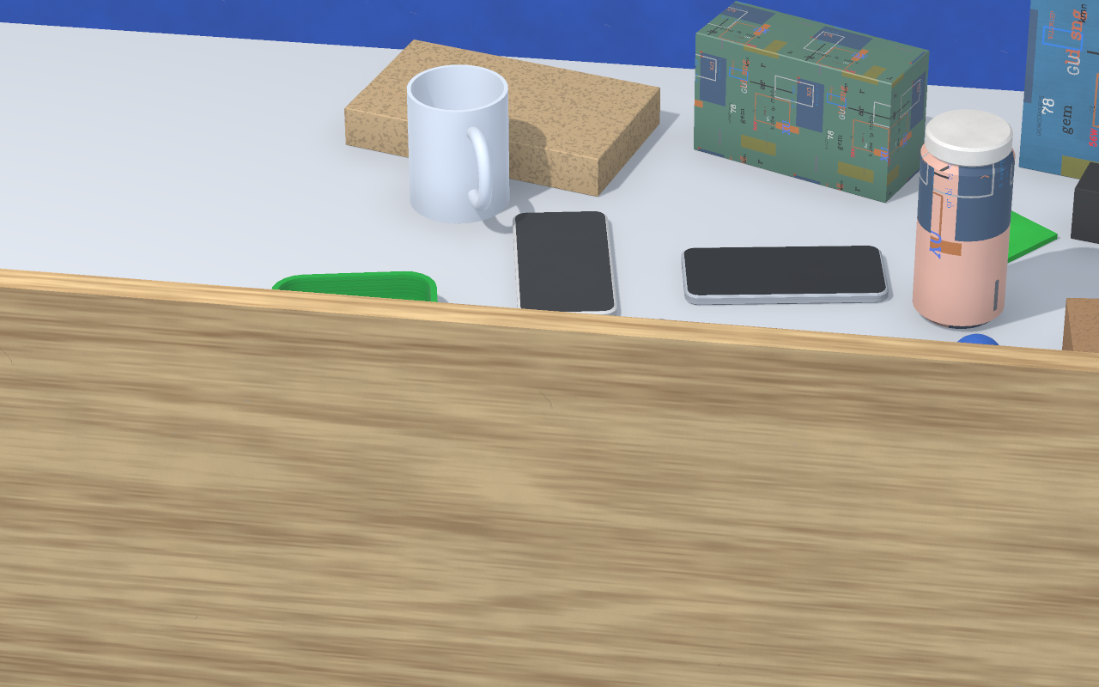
1. Taking depth into account, what's the distance between the phone @ x=784, y=275 and the spot at pixel x=409, y=124, in m? Use a full sentence.
Between the phone @ x=784, y=275 and the spot at pixel x=409, y=124, the distance is 0.31 m.
2. Range to the box @ x=810, y=100, in m? Use a full sentence.
Looking through the camera, the box @ x=810, y=100 is about 2.73 m away.
3. Let me know whether the spot at pixel x=179, y=87 is farther from the camera than 6 m. Yes or no?
No.
